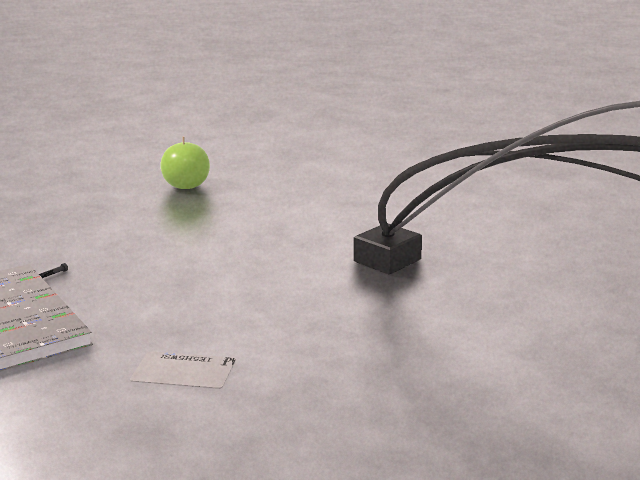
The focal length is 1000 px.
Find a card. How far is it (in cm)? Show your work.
Position in the image: (183, 369)
Edges: (138, 366), (228, 373)
Apparent span = √((228 - 138)² + (373 - 366)²) = 90 px
Real span ≈ 8.5 cm
Distance = focal length · real span / apparent span = 1000 · 8.5 / 90 = 94.4 cm
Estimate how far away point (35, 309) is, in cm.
100.4
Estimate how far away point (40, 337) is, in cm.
95.0
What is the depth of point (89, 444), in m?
0.81
